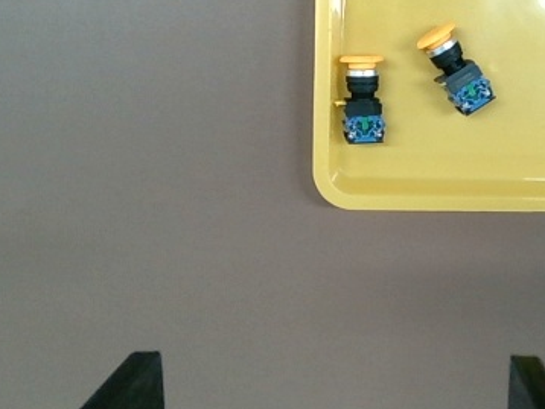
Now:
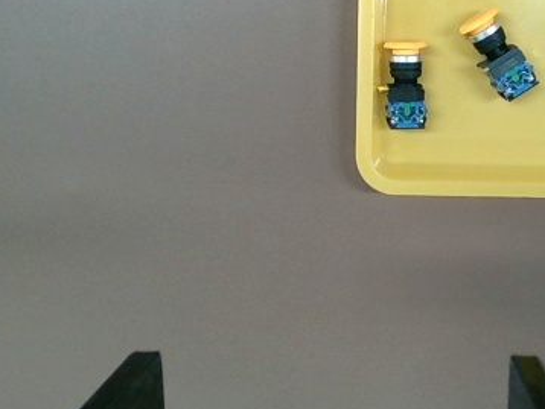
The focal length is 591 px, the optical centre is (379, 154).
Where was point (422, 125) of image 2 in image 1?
[380, 139]
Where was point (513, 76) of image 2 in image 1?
[470, 91]
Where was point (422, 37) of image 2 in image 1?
[379, 51]
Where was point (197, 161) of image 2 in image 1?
[149, 177]
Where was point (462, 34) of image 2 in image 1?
[419, 48]
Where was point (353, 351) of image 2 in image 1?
[312, 370]
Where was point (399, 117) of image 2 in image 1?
[357, 132]
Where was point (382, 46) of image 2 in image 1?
[339, 60]
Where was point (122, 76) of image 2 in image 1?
[71, 89]
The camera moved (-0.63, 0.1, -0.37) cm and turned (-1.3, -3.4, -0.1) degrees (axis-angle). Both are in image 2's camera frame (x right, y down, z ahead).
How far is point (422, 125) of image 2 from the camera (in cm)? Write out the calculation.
Same point in image 1: (380, 139)
Lens distortion: small
With the camera's turn undone = (380, 139) rotated by (1.3, 3.4, 0.1) degrees = (415, 126)
Disparity in x = 415 - 422 = -7 px, too small to triangulate
Estimated depth: about 53.3 cm
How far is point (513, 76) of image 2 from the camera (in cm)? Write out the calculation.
Same point in image 1: (470, 91)
Lens distortion: small
With the camera's turn undone = (470, 91) rotated by (1.3, 3.4, 0.1) degrees = (507, 77)
Disparity in x = 507 - 513 = -6 px, too small to triangulate
Estimated depth: about 52.5 cm
